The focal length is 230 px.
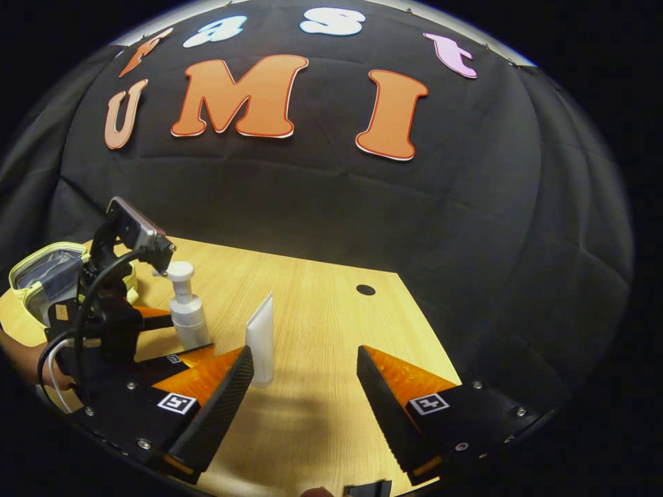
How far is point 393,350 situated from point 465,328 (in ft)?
1.791

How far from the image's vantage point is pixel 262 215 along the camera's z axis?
0.567 metres

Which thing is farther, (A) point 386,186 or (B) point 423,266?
(B) point 423,266

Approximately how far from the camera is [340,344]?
1.163 ft

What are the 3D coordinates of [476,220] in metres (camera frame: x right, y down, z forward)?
(0.453, -0.099, 0.575)

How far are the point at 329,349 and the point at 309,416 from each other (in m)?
0.143

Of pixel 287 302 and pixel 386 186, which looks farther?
pixel 386 186

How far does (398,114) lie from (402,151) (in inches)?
4.56

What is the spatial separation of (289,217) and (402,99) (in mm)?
483

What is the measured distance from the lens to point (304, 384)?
258 millimetres

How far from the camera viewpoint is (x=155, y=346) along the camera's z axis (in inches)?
9.09

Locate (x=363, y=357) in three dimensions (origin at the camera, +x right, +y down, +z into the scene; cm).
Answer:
(2.4, 8.3, 13.2)

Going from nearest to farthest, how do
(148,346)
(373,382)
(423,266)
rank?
1. (373,382)
2. (148,346)
3. (423,266)

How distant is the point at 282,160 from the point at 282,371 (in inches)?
19.69

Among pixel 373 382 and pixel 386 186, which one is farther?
pixel 386 186

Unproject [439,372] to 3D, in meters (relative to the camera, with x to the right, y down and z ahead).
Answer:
(0.206, 0.248, 0.308)

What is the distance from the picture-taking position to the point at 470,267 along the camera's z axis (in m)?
0.641

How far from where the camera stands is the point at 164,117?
0.382 meters

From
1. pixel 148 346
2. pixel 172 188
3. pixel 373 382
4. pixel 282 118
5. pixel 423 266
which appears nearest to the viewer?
pixel 373 382

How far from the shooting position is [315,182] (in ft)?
1.728

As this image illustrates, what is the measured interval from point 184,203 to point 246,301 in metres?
0.394

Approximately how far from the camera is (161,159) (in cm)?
44.8

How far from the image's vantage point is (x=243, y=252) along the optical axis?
0.614 metres
